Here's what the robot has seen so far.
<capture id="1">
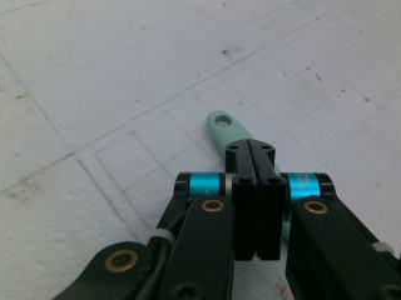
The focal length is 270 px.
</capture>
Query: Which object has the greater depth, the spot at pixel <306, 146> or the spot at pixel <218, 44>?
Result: the spot at pixel <218, 44>
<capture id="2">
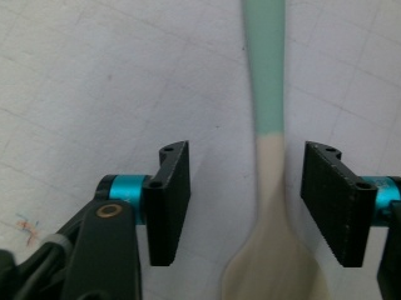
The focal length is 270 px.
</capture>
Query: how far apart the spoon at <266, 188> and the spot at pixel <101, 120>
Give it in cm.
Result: 7.3 cm
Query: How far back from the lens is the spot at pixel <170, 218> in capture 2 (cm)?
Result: 7.2 cm
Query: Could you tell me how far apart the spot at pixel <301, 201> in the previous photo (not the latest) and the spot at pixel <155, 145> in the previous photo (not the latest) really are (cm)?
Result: 7.7 cm
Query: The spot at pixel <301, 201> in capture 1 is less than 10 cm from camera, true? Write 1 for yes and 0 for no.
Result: 1
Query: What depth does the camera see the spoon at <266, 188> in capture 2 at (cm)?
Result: 10.9 cm
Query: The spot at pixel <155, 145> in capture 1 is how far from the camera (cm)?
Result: 12.9 cm
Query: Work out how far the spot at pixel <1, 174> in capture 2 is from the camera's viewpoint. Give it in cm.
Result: 11.4 cm
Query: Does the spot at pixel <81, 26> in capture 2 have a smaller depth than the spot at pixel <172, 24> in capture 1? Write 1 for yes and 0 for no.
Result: 1
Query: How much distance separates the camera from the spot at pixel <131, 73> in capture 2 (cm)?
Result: 11.8 cm
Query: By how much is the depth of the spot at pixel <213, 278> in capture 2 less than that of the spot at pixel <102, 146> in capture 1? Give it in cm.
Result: 2.2 cm
